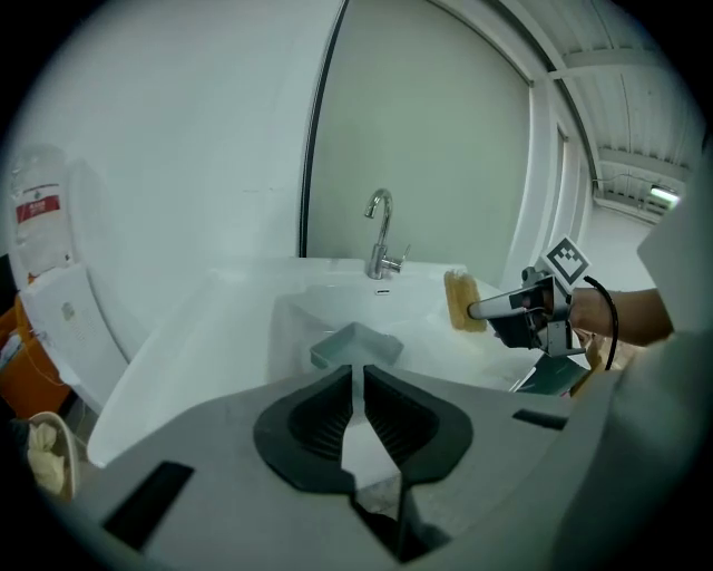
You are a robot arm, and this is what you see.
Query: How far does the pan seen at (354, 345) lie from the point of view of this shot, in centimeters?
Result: 44.9 cm
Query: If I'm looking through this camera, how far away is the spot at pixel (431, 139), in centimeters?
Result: 58.1 cm
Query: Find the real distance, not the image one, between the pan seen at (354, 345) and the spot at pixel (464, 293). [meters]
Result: 0.314 m
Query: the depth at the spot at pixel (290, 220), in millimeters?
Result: 452 mm
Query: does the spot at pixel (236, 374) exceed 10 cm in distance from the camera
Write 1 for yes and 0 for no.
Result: 1
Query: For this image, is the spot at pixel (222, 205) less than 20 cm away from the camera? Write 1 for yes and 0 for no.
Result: 0
